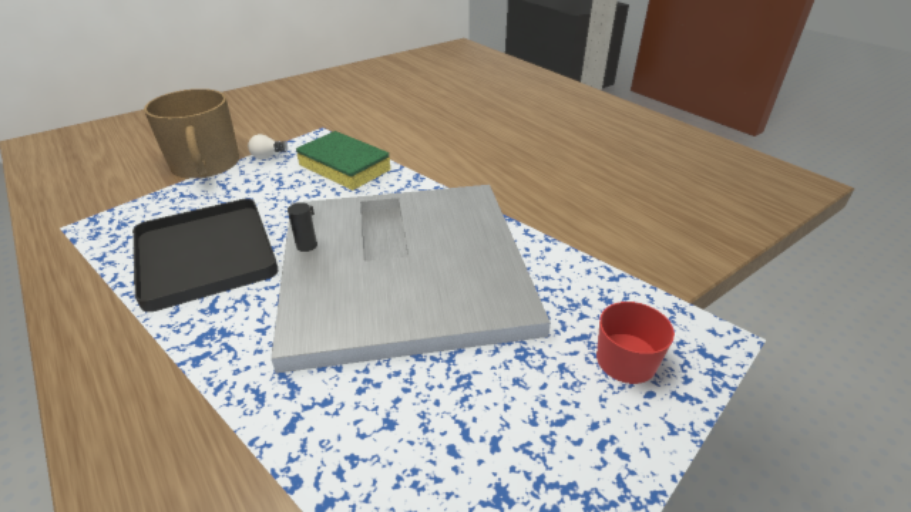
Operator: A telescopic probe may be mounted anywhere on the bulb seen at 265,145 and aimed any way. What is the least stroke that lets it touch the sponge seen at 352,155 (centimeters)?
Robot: 2.4 cm
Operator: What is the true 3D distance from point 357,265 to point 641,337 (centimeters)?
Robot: 24.8 cm
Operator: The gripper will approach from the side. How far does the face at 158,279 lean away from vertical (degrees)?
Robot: 90°
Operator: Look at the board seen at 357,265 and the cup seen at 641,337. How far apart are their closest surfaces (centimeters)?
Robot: 3.8 cm
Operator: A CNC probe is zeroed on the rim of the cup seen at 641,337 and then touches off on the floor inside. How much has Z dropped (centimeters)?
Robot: 3.2 cm
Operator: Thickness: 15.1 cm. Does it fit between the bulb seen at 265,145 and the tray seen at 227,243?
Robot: No
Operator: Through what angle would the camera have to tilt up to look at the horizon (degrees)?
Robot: 38°
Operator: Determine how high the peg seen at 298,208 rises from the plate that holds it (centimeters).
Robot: 4.2 cm
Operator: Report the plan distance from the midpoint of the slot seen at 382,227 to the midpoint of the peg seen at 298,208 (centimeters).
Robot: 7.5 cm
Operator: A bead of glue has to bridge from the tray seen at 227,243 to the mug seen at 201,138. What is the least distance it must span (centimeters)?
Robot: 5.5 cm
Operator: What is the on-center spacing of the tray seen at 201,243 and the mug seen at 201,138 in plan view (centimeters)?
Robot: 20.0 cm
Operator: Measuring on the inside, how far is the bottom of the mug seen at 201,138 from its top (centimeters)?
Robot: 7.3 cm
